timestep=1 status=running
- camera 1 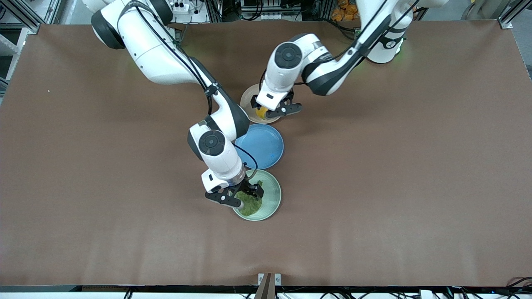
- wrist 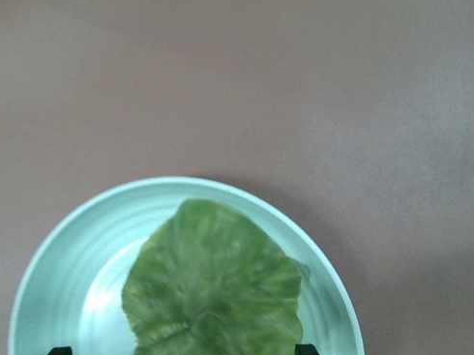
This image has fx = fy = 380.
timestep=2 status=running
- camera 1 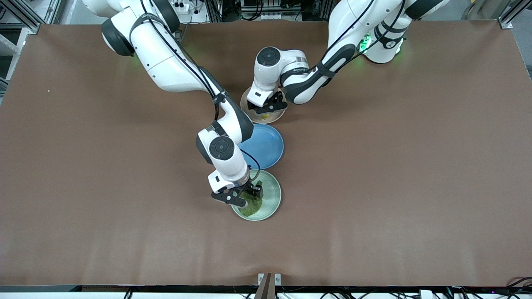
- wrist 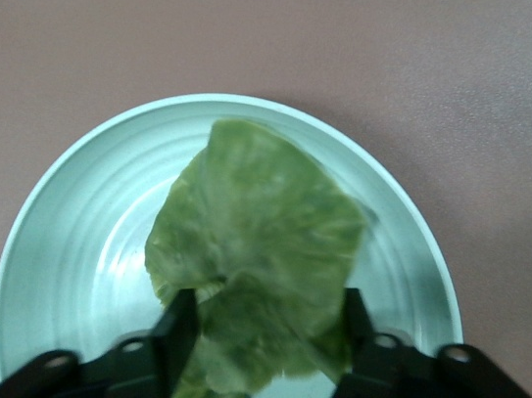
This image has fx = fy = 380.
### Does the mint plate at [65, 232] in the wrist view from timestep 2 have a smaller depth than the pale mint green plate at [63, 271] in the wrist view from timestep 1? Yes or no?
Yes

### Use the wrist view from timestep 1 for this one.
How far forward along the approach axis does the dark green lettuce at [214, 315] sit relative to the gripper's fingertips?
1.3 inches

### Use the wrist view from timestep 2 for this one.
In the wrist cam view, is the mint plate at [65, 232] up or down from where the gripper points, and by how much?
Up: 1.1 inches

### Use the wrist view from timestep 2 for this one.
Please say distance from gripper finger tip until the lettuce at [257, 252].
1.2 inches

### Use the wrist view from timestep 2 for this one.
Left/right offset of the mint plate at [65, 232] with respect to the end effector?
Left: 3.8 inches

